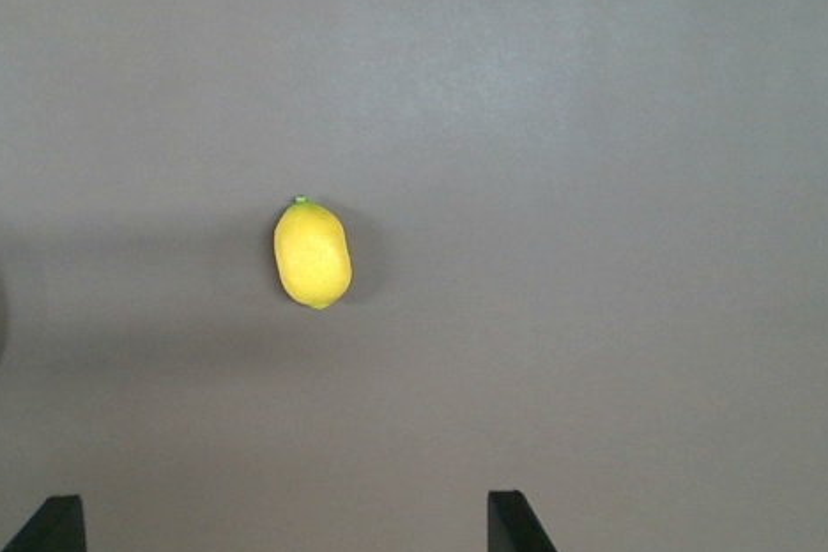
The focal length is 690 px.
Tell me the distance from the viewpoint to the lemon located at column 312, row 250. Answer in a sentence.
From the viewpoint of this photo, the lemon located at column 312, row 250 is 54.0 cm away.
need width of the lemon located at column 312, row 250
Answer in a sentence.
Width-wise, the lemon located at column 312, row 250 comes in at 5.7 cm.
